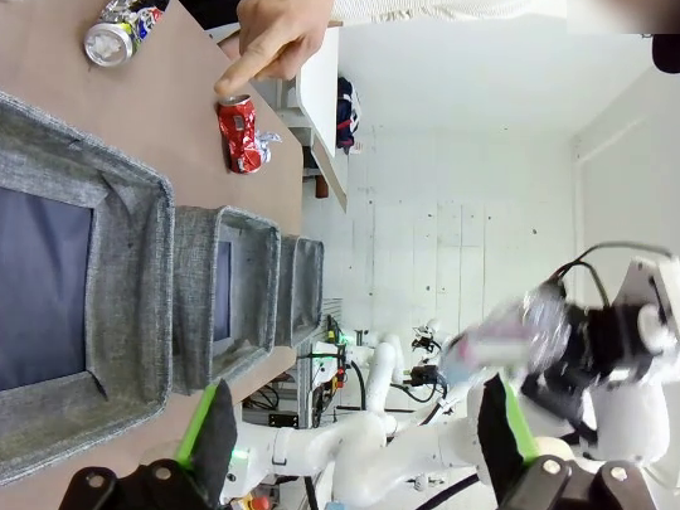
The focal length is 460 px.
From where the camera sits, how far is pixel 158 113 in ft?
1.68

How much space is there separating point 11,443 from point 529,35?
2.53 metres

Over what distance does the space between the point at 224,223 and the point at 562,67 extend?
241.4 centimetres

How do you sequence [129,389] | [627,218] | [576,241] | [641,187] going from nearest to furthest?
[129,389]
[641,187]
[627,218]
[576,241]

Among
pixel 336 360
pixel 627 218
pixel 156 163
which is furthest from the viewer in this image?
pixel 627 218

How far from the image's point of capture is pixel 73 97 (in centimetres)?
35.5

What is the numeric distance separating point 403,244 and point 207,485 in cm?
340.7

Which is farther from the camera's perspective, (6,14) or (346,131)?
(346,131)

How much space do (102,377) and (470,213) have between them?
3.29m

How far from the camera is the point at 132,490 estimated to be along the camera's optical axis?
89 mm

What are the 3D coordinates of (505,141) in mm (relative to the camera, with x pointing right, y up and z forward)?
(1312, 904, 3391)

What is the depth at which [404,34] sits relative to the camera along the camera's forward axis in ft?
7.37

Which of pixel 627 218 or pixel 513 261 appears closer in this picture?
pixel 627 218

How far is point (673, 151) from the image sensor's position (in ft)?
6.21

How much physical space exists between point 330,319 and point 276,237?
1.65 m

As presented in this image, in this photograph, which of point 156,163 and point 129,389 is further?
point 156,163

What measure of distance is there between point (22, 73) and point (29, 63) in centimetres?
1.4

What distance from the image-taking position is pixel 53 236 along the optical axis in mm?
337

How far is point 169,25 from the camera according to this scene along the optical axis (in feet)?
1.67

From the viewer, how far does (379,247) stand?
3.49 meters

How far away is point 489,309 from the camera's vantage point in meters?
3.34

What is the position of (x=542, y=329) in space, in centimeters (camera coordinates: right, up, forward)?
(14.2, -5.1, 29.6)

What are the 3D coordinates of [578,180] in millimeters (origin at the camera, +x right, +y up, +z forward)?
(1883, 599, 3242)
